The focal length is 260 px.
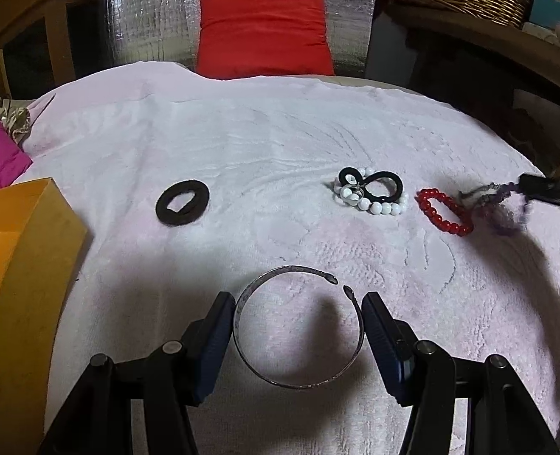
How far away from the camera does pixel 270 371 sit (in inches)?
4.82

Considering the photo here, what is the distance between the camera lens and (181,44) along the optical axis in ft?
2.379

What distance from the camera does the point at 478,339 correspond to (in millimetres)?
123

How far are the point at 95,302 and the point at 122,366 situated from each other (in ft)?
0.355

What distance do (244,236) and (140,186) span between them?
12.7 centimetres

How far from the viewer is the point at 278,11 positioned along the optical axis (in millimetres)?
594

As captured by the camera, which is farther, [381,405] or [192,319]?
[192,319]

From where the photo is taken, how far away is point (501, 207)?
218 mm

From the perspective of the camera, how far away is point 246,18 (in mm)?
593

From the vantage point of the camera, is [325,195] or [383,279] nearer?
[383,279]

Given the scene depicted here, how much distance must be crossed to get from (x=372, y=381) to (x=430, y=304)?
0.213 feet

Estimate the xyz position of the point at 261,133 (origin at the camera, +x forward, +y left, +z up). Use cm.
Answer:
(29.1, 2.2, 10.9)

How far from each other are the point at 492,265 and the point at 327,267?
14.8 centimetres

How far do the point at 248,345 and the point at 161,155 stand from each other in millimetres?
230

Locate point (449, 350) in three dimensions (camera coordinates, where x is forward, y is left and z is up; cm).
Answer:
(12.1, -10.3, -7.6)

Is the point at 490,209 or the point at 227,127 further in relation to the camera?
the point at 227,127

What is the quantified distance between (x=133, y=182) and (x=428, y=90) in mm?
1080

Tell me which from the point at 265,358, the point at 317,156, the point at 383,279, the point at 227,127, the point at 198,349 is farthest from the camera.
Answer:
the point at 227,127

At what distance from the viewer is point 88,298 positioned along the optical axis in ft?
0.479

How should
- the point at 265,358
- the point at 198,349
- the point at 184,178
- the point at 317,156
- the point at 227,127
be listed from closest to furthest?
the point at 198,349, the point at 265,358, the point at 184,178, the point at 317,156, the point at 227,127

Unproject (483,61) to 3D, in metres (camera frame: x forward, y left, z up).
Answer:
(0.541, -0.680, 0.573)

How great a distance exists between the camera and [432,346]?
70mm

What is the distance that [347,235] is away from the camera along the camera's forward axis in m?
0.182
